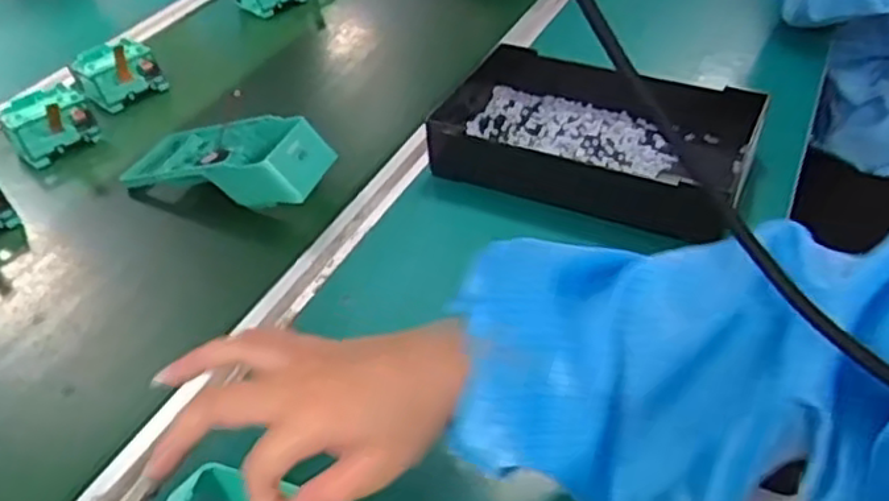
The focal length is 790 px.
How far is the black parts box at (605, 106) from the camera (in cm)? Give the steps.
Edge pixels: (443, 101), (745, 179)
True size ≈ 27.2 cm
Size in the image = √((745 - 443)² + (179 - 101)²) = 312 px
Distance = focal length · true size / size in the image = 790 · 27.2 / 312 = 68.9 cm
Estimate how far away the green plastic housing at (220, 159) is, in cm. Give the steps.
Edge pixels: (120, 181), (336, 152)
True size ≈ 19.5 cm
Size in the image = √((336 - 120)² + (181 - 152)²) = 218 px
Distance = focal length · true size / size in the image = 790 · 19.5 / 218 = 70.7 cm
